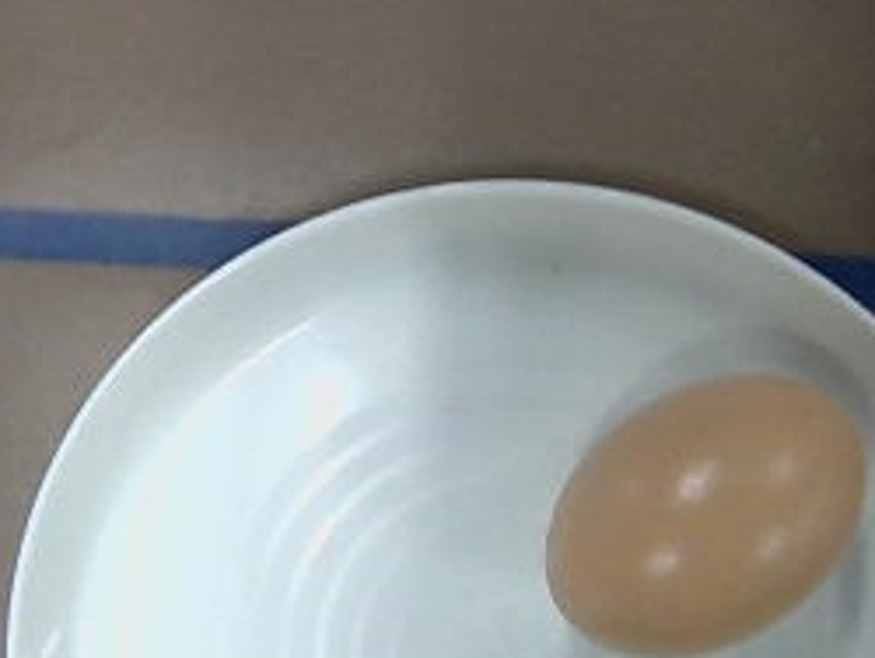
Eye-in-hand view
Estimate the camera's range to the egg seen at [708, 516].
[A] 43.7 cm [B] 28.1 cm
[B] 28.1 cm
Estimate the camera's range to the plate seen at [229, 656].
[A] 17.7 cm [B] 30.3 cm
[B] 30.3 cm
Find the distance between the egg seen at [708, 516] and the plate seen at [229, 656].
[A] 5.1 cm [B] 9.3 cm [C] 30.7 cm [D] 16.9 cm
[B] 9.3 cm
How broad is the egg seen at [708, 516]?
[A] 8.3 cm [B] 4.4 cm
[B] 4.4 cm
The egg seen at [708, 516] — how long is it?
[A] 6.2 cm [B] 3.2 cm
[A] 6.2 cm
